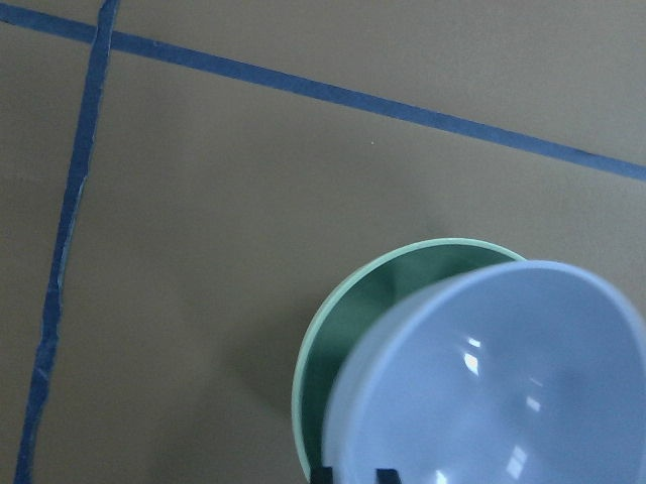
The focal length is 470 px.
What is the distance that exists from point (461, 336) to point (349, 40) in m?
0.17

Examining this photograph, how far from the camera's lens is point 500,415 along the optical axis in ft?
0.73

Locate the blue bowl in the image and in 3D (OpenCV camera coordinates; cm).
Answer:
[505,384], at (8.7, 6.7, 22.4)

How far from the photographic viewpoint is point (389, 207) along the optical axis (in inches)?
10.86

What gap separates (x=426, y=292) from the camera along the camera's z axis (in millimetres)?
216

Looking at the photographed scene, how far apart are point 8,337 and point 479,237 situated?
26.6 centimetres

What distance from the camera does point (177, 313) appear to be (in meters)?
0.25

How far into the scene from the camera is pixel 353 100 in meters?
0.27

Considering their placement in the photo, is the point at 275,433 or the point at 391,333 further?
the point at 275,433

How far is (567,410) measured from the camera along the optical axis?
8.51 inches

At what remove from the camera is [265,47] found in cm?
25.9

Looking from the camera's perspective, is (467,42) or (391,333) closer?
(391,333)

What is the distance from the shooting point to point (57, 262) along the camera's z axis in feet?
0.79

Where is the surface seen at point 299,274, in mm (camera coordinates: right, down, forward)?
(-14, 17, 266)

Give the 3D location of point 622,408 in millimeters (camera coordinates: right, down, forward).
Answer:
(133, 73, 208)

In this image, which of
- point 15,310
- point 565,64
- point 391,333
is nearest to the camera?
point 391,333

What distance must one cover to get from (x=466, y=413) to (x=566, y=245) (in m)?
0.14

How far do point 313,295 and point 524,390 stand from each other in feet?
0.39
